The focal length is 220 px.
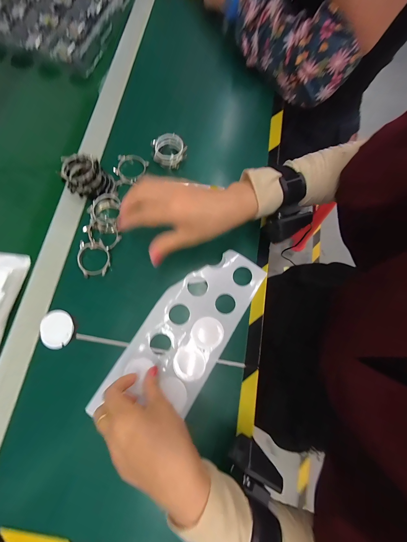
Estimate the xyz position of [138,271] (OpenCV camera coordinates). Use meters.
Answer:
(-0.105, 0.000, 0.347)

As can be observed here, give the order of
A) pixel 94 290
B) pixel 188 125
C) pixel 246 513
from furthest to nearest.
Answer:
pixel 188 125 → pixel 94 290 → pixel 246 513

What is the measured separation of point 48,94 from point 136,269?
474 millimetres

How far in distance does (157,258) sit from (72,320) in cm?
15.9

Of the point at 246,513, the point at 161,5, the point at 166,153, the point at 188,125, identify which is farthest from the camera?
the point at 188,125

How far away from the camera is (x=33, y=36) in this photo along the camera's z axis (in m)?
0.41

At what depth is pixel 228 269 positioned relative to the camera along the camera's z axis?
1.009 feet

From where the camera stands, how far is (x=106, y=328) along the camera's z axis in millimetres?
313

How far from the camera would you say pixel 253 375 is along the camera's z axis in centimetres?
28.5

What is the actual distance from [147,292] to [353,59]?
1.603 ft

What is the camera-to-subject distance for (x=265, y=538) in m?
0.19

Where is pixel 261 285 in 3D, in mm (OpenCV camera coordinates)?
(83, 21, 311)

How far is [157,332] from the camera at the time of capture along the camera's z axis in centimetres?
29.4

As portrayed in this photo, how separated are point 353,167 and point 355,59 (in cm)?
23.6

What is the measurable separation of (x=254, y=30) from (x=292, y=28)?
6.8cm

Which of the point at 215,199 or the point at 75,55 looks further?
the point at 75,55

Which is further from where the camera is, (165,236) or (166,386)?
(166,386)

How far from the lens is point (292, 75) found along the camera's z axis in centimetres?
36.8

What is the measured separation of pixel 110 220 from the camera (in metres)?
0.31

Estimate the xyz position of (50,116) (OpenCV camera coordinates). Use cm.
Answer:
(-35.7, -36.0, 50.2)

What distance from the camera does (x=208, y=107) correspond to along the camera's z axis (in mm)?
571

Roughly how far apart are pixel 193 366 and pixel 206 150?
66.5 cm

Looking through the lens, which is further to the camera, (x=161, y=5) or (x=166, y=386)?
(x=161, y=5)
